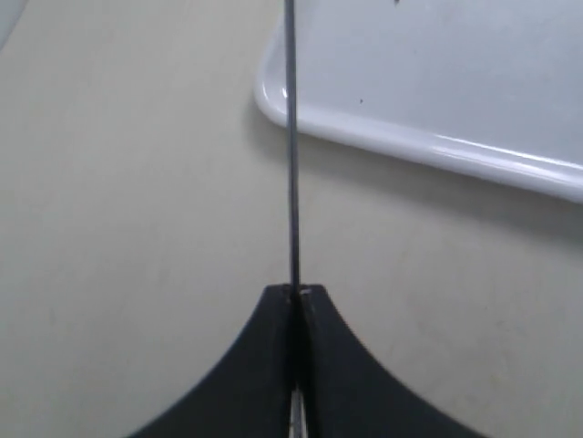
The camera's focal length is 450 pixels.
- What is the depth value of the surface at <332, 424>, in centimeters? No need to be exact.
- That's 6 cm.
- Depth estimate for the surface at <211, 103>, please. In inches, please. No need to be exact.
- I'd say 10 in.
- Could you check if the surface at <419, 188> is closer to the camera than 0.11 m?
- Nope
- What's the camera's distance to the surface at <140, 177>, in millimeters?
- 264 mm or so.
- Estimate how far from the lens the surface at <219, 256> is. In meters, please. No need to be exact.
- The camera is 0.23 m from the surface at <219, 256>.
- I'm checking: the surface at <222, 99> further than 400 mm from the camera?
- Nope
